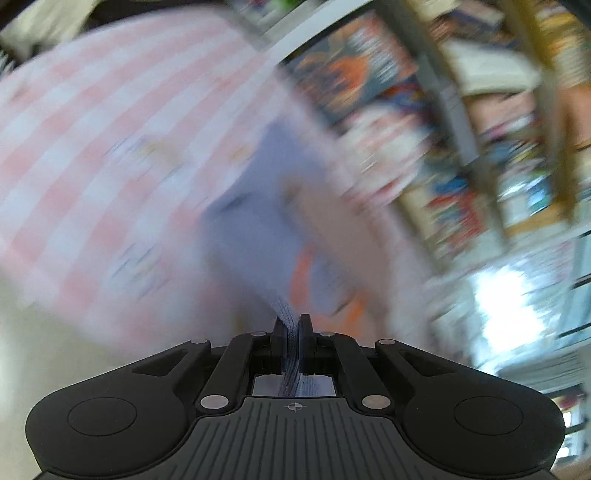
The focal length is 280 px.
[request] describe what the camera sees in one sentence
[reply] A black gripper holds a bit of light purple-blue fabric over a pink and white checked cloth, with blurry, full shelves and a bright light off to the right.
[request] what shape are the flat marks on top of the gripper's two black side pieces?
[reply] round, like discs
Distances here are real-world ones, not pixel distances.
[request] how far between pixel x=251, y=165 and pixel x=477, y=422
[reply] 12.8 inches
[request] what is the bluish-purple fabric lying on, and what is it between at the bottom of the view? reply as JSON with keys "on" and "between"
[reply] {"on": "pink and white checked cloth", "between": "black gripper fingers"}
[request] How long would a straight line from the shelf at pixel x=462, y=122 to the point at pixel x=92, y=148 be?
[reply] 26.5 inches
